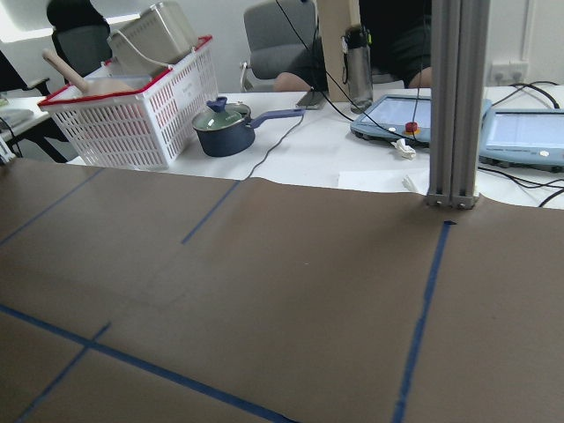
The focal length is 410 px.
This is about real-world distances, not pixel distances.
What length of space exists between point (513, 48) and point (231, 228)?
2106 mm

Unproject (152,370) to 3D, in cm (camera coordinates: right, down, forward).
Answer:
(-15.9, 19.5, 49.6)

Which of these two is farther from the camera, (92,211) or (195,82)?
(195,82)

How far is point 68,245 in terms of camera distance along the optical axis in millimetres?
760

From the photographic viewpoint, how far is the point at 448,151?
560 millimetres

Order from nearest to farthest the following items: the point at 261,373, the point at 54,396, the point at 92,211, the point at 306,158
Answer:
the point at 261,373 < the point at 54,396 < the point at 92,211 < the point at 306,158

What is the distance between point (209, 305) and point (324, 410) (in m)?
0.219

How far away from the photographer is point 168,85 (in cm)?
111.4

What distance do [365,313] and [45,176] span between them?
3.008ft

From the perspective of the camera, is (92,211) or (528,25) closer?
(92,211)

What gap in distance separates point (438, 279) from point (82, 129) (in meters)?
0.994

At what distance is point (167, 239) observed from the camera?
71.0 cm

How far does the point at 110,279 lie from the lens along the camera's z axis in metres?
0.653

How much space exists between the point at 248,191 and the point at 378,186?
290mm

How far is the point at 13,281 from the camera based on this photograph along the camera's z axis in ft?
2.305

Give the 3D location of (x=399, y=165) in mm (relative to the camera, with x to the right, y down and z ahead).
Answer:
(266, -103, 931)

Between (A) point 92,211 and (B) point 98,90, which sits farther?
(B) point 98,90

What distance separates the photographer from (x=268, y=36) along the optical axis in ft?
7.962

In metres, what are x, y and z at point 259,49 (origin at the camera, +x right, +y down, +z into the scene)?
(-0.144, -0.980, 2.490)

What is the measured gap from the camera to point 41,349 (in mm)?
559

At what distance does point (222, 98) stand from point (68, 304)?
0.711 metres

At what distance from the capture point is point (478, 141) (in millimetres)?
544

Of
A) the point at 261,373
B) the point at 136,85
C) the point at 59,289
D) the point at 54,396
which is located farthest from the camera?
the point at 136,85
